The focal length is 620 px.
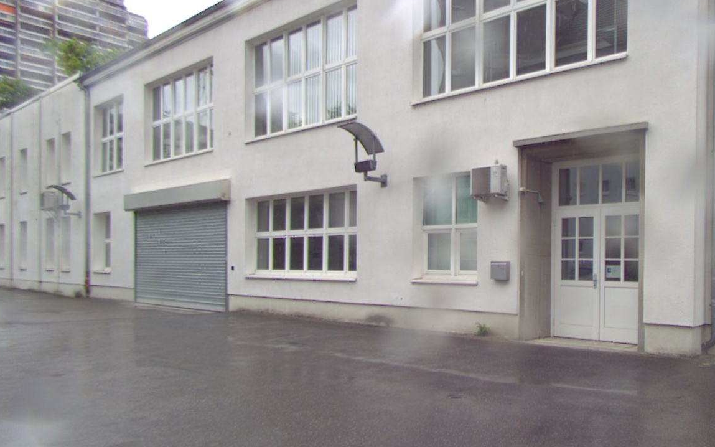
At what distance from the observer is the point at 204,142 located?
68.5 feet

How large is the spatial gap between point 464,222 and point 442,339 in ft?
7.61

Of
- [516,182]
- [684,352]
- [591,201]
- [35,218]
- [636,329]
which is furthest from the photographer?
[35,218]

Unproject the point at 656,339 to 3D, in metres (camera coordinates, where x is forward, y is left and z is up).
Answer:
(9.09, -4.67, -1.73)

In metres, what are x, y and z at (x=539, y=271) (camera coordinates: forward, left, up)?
(11.18, -3.41, -0.86)

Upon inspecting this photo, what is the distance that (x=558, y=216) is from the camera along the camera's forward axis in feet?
37.4

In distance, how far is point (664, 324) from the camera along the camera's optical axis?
900cm

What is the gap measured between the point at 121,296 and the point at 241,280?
8361 millimetres

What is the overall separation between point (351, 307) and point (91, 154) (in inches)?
657

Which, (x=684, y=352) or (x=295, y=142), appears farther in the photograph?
(x=295, y=142)

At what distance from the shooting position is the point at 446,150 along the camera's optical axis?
12.5 m

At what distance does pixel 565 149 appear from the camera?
10.7m

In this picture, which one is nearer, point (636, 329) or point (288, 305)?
point (636, 329)

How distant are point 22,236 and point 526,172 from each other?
2985cm

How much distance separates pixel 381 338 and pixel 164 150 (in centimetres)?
1619

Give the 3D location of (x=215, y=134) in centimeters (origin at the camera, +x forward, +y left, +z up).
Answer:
(1931, 414, 253)

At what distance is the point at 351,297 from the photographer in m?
14.4

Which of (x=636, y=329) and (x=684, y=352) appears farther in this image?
(x=636, y=329)

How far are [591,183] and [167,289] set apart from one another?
14.4m

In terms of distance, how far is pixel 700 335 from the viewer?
29.0ft

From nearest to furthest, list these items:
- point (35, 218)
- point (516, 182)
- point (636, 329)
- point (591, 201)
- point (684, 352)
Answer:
1. point (684, 352)
2. point (636, 329)
3. point (516, 182)
4. point (591, 201)
5. point (35, 218)

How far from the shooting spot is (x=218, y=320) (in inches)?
601

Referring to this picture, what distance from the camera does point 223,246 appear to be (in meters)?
18.8
